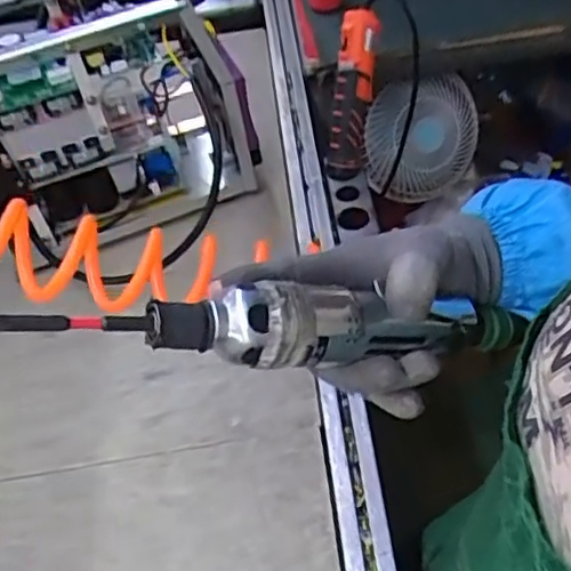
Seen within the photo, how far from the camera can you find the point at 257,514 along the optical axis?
23.40 inches

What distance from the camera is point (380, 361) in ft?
1.173

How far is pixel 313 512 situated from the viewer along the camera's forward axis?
0.583m

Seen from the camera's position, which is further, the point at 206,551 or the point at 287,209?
the point at 287,209

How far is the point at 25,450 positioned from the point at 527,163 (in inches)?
39.08

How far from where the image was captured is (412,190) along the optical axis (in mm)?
1128

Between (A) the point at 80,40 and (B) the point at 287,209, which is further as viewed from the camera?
(B) the point at 287,209

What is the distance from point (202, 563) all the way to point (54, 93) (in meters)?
0.459

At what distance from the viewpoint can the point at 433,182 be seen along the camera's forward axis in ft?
3.743

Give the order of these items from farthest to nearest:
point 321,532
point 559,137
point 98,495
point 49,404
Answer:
point 559,137 > point 49,404 > point 98,495 > point 321,532

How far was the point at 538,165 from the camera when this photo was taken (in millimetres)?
1294

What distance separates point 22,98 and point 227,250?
26.8 centimetres

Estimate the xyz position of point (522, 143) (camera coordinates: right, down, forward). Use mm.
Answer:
(440, -263, 1299)

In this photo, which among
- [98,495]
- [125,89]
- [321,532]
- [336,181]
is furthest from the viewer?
[336,181]

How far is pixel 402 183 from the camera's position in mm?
1113

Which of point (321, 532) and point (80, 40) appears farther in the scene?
point (80, 40)

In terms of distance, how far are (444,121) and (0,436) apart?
74.3 centimetres

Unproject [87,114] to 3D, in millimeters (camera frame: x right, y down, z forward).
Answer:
(-197, -170, 741)

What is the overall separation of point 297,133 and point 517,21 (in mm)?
349

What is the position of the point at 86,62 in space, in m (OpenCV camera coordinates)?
(-0.187, -0.210, 0.703)

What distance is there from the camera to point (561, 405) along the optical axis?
278 mm

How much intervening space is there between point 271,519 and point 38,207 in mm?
428

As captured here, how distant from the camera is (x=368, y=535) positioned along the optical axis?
56.9 cm
